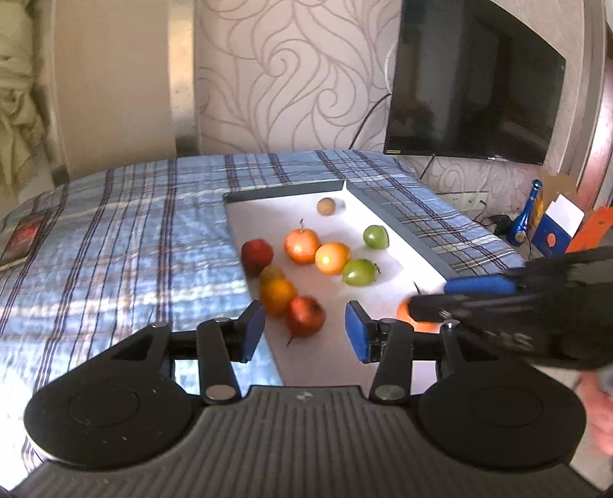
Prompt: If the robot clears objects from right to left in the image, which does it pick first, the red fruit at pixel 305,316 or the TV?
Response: the TV

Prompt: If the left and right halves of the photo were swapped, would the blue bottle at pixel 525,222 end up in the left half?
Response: yes

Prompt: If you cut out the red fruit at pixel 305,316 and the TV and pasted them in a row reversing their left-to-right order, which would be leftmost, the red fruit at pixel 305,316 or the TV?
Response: the TV

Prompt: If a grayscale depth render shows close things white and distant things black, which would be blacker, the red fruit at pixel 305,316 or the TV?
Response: the TV

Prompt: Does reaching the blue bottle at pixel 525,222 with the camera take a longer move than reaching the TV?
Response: yes

